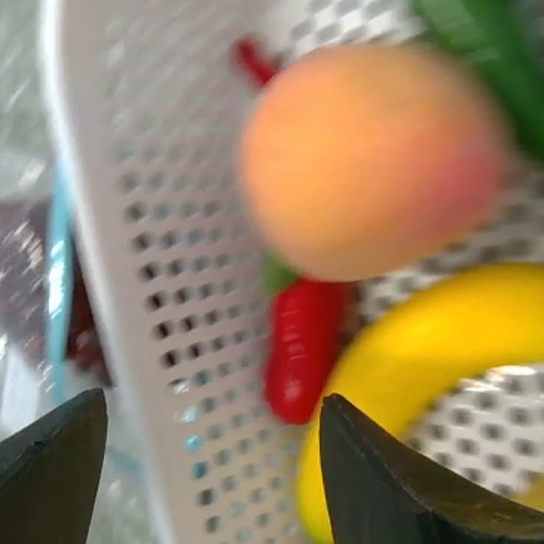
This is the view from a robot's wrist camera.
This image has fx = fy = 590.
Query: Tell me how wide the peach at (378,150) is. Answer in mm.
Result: 73 millimeters
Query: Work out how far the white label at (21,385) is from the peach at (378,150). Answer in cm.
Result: 37.0 centimeters
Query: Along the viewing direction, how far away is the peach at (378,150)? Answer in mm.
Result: 149 millimeters
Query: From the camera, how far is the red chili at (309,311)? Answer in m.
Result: 0.225 meters
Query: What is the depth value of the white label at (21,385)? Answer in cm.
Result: 44.8 centimeters
